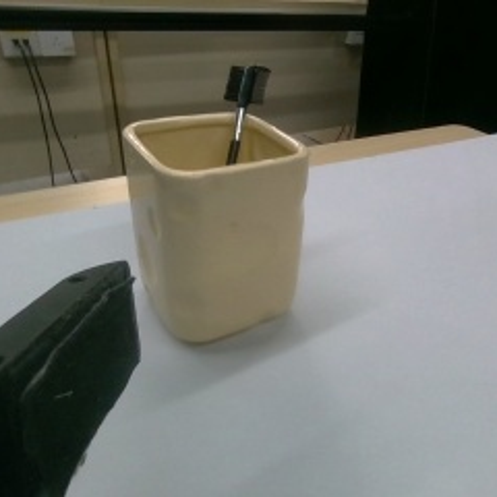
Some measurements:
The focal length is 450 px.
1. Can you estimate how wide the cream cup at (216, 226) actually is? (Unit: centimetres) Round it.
Approx. 10 cm.
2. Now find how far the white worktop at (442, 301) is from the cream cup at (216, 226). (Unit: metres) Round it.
Approx. 0.18 m.
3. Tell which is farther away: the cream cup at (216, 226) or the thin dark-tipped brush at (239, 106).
The thin dark-tipped brush.
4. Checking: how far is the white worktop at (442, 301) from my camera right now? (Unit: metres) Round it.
Approx. 0.31 m.
